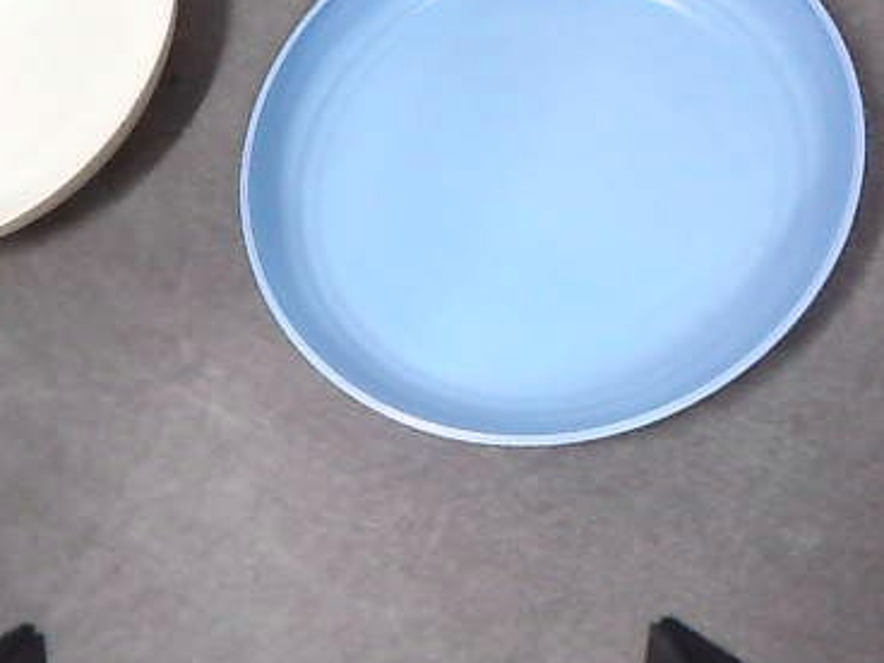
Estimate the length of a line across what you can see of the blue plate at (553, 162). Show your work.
Real size ≈ 19.9 cm
Opposite edges: (243, 166), (863, 166)
Size in the image = 863 - 243 = 620 px
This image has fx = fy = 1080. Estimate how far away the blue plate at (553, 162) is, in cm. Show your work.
Distance = focal length * real size / size in the image = 1080 * 19.9 / 620 = 34.7 cm
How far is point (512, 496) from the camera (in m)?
0.350
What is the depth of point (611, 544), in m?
0.339
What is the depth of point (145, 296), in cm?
40.4
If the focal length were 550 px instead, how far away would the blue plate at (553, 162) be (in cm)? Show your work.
Distance = focal length * real size / size in the image = 550 * 19.9 / 620 = 17.7 cm
